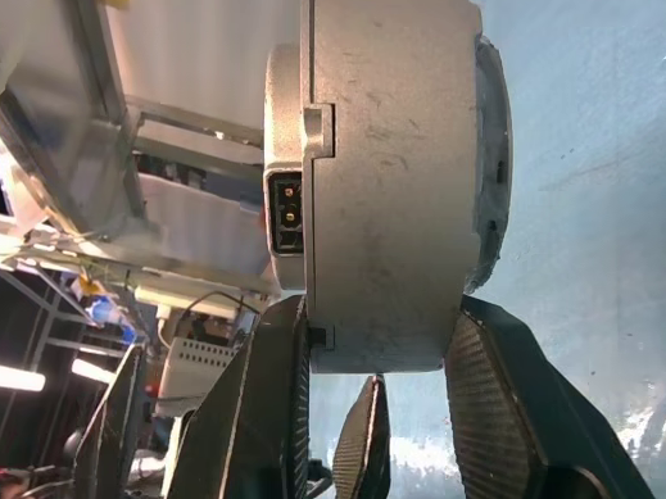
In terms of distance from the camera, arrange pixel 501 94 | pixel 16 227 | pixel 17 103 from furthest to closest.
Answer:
1. pixel 16 227
2. pixel 17 103
3. pixel 501 94

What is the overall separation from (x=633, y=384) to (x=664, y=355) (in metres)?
0.014

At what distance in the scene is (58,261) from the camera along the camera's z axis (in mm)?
936

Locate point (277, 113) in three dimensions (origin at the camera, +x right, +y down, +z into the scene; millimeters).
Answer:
(-10, -24, 88)

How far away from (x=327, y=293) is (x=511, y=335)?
29mm

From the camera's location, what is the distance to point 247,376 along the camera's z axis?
7.0cm

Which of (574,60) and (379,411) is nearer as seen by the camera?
(379,411)

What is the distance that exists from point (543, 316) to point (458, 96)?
168 mm

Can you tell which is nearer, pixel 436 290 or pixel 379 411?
pixel 436 290

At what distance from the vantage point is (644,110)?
203mm

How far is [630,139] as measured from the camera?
205 mm

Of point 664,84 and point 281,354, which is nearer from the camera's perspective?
point 281,354

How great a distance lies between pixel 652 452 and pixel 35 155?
2.443ft

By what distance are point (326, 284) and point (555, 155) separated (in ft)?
0.674

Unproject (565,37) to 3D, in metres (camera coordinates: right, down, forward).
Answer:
(0.121, -0.110, 0.267)

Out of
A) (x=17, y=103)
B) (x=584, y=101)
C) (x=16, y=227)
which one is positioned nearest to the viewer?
(x=584, y=101)

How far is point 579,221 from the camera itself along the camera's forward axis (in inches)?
8.63

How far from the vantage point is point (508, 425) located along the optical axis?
6.6 cm

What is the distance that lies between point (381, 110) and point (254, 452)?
0.169 ft

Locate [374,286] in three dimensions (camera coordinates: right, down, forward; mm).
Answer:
(7, 6, 83)

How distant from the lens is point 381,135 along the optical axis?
3.05 inches

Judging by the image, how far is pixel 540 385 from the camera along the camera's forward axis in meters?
0.068

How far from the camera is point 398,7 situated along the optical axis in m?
0.081
